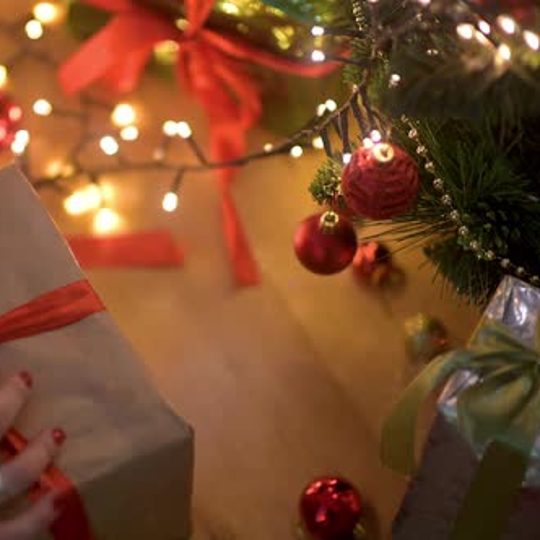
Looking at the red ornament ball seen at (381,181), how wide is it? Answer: A gripper closing on the red ornament ball seen at (381,181) needs an opening of about 6.0 cm.
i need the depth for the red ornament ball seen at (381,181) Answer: The z-distance from the camera to the red ornament ball seen at (381,181) is 110.3 cm.
